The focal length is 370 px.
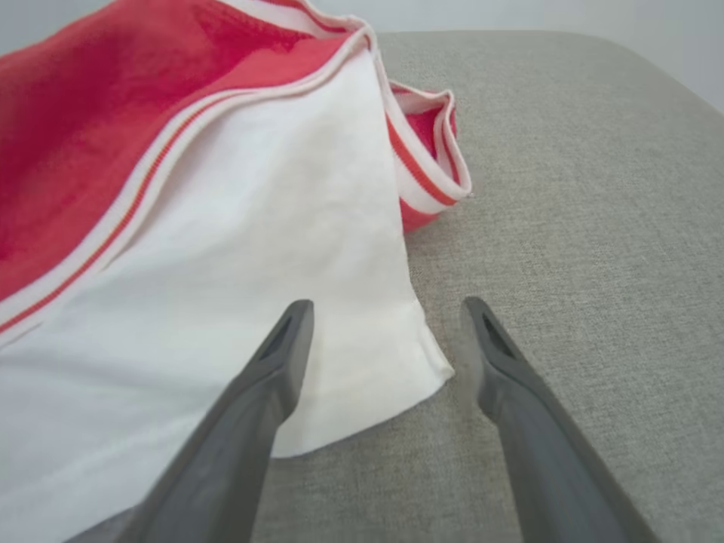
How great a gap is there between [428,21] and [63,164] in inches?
18.71

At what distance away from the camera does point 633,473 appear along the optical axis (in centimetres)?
10.1

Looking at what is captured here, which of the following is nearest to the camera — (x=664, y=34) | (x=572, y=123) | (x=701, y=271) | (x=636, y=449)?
(x=636, y=449)

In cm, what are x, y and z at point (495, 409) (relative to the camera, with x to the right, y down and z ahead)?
(3.0, 3.1, 7.8)

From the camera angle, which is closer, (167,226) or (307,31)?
(167,226)

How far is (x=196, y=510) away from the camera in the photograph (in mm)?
56

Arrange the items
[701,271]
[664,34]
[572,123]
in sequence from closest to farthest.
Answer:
[701,271], [572,123], [664,34]

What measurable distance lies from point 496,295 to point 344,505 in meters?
0.089

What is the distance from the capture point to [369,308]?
0.408 feet

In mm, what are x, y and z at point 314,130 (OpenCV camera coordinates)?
(-14, -42, 114)

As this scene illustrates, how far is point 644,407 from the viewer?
0.111 metres

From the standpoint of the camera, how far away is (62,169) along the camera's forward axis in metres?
0.123

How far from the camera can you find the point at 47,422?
0.102 meters

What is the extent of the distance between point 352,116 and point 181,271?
0.068m

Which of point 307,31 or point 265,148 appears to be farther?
point 307,31

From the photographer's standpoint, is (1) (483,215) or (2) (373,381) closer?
(2) (373,381)

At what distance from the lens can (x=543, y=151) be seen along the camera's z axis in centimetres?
19.5

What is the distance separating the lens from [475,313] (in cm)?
10.1

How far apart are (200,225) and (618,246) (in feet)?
0.539

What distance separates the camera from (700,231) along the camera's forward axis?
0.159m

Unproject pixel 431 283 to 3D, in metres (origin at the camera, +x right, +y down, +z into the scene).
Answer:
(0.027, 0.004, 0.141)

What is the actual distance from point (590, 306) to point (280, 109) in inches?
5.12
